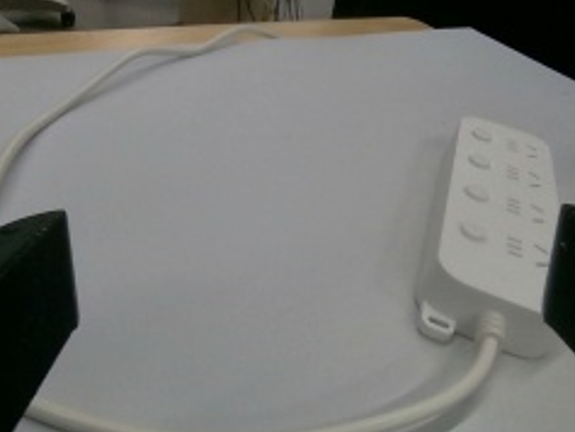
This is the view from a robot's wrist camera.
What is the depth value of the point at x=93, y=25 (inches)? A rough figure will do. Answer: approximately 78 inches
How far away from the viewer does the point at x=124, y=360 sit (inches)? A rough figure will do. Answer: approximately 9 inches
From the camera's point of view, how much farther is the point at x=44, y=37 than the point at x=372, y=297 (inches)? A rough figure will do. Answer: approximately 8 inches
Give me the depth of the point at x=158, y=428. (in inches) A rough figure will do. Answer: approximately 8 inches
At what distance from the camera does the point at x=365, y=175 appear (inches)? A rough figure will do. Answer: approximately 15 inches
How far off is the point at x=124, y=360 from the point at x=44, y=37 (inches)? A rough figure will do. Answer: approximately 15 inches
